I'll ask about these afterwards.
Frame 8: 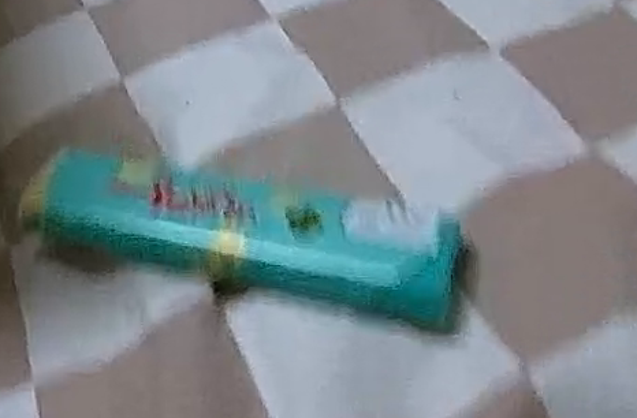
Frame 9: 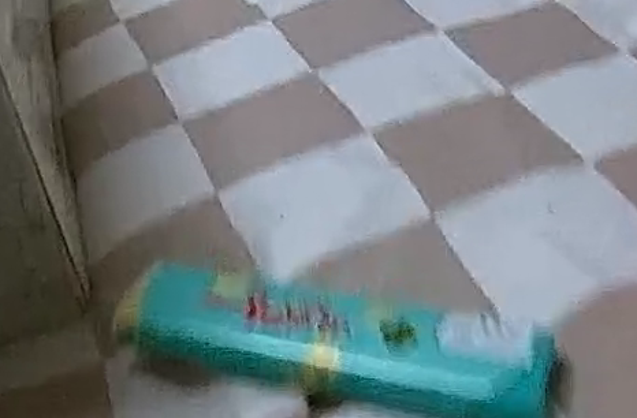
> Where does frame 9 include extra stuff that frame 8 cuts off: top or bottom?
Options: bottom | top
top
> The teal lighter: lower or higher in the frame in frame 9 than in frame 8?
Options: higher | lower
lower
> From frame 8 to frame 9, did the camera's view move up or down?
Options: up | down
up
